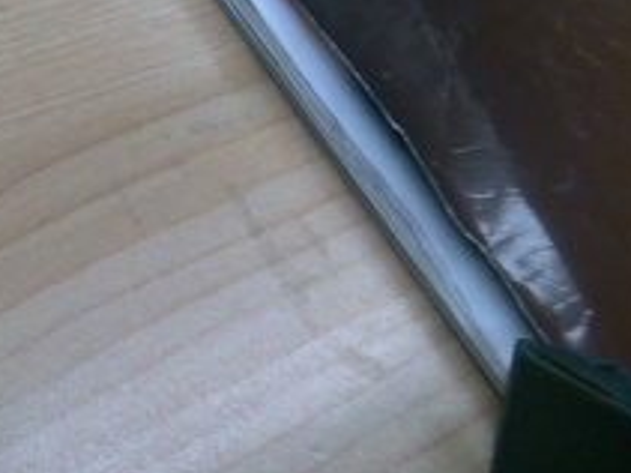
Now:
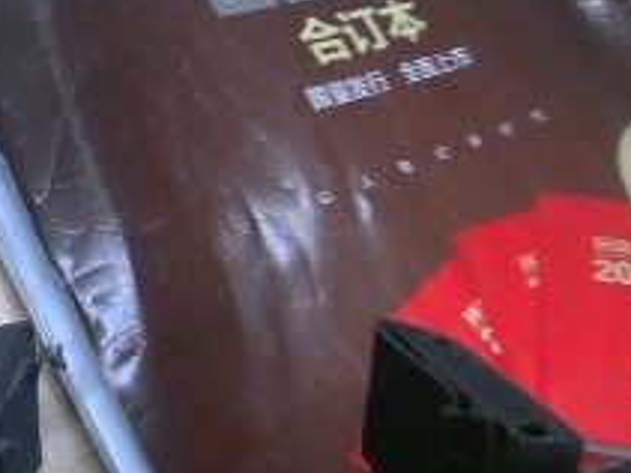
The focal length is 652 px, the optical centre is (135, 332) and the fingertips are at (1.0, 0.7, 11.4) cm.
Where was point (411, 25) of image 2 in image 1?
out of view
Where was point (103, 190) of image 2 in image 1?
[507, 151]
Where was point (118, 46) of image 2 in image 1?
[485, 9]
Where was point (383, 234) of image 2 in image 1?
out of view
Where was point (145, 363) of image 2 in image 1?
[592, 334]
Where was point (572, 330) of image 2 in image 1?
out of view
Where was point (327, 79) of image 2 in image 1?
out of view
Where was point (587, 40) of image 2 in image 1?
out of view
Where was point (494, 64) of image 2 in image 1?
out of view
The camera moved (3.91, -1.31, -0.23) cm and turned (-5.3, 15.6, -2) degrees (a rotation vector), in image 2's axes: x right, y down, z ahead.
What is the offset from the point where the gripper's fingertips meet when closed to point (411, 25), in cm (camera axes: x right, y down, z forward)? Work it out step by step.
Same point in image 1: out of view, so can't triangulate
Depth: about 16.7 cm
Right of the camera = (x - centre x) * depth / focal length = (411 - 135) * 16.7 / 652 = 7.1 cm
Down from the camera = (y - centre y) * depth / focal length = (25 - 332) * 16.7 / 652 = -7.9 cm
Offset = (right, down, depth) - fingertips = (7.1, -7.9, 16.7) - (1.0, 0.7, 11.4) = (6.1, -8.6, 5.3) cm
Between the fingers? no
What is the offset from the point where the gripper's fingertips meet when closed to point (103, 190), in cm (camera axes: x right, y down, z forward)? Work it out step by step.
Same point in image 1: (507, 151)
Lens distortion: small
With the camera's turn undone = (507, 151) rotated by (5.3, -15.6, 2) degrees = (312, 117)
Disparity in x = 312 - 103 = 209 px
Pixels from centre = 312 - 135 = 177 px
Depth = (focal length * move right - pixels from centre * move ahead) / disparity = (652 * 3.91 - 177 * (-0.23)) / 209 = (2549.32 - (-40.71)) / 209 = 2590.03 / 209 = 12.4 cm
Right of the camera = (x - centre x) * depth / focal length = (103 - 135) * 12.4 / 652 = -0.6 cm
Down from the camera = (y - centre y) * depth / focal length = (190 - 332) * 12.4 / 652 = -2.7 cm
Offset = (right, down, depth) - fingertips = (-0.6, -2.7, 12.4) - (1.0, 0.7, 11.4) = (-1.6, -3.4, 1.0) cm
Between the fingers? no
